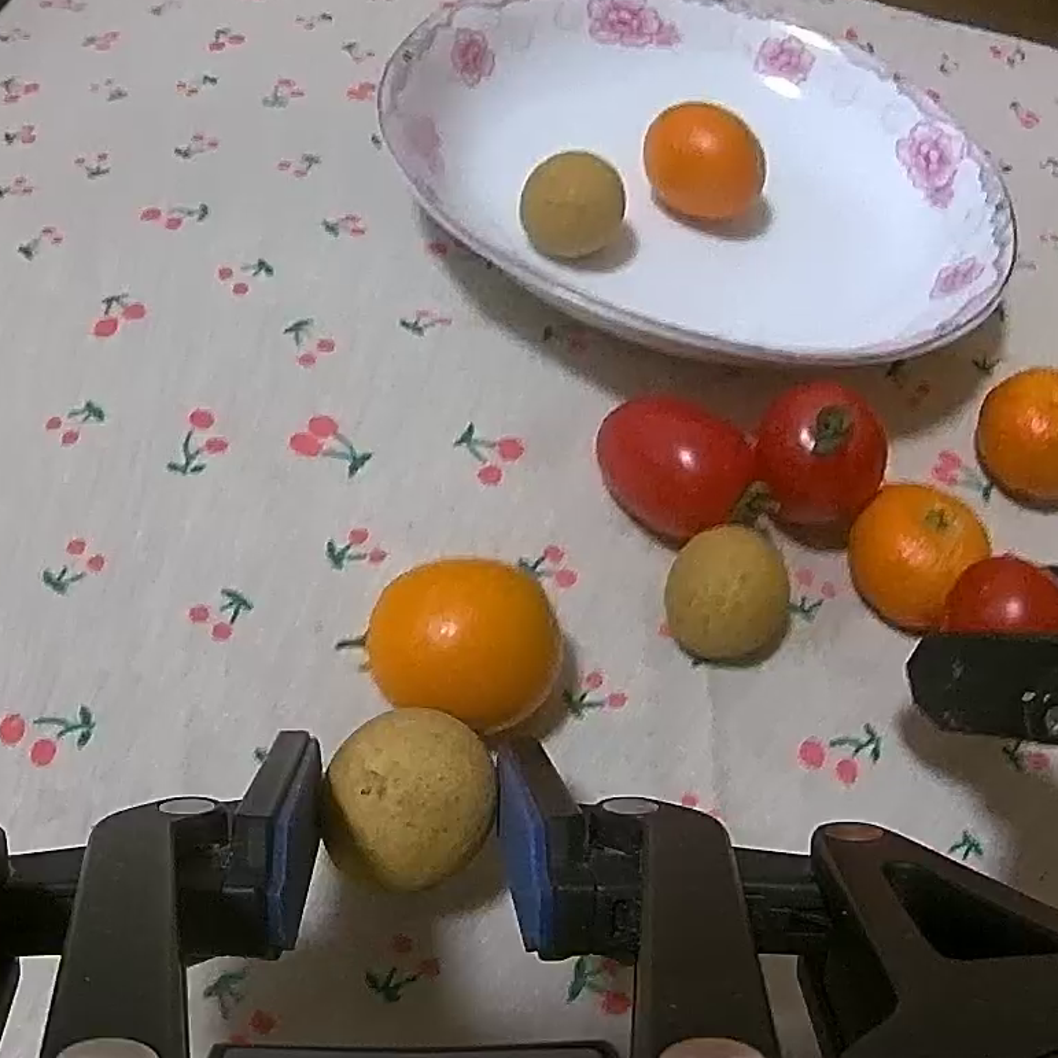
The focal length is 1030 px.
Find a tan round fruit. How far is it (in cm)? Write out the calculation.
Pixel: (406, 821)
Endpoints: (408, 708), (408, 891)
Span in pixels = 891 − 708 = 183 px
Actual span ≈ 2.7 cm
Distance from the camera = focal length × actual span ÷ span in pixels = 1030 × 2.7 ÷ 183 = 15.2 cm
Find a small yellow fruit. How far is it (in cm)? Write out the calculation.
Pixel: (574, 195)
Endpoints: (520, 205), (625, 205)
Span in pixels = 625 − 520 = 105 px
Actual span ≈ 2.7 cm
Distance from the camera = focal length × actual span ÷ span in pixels = 1030 × 2.7 ÷ 105 = 26.5 cm
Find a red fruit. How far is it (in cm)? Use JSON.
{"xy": [818, 443], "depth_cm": 19.8}
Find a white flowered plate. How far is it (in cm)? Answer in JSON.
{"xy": [872, 244], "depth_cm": 27.6}
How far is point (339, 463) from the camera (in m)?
0.230
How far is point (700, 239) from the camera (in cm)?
27.4
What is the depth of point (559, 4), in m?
0.309
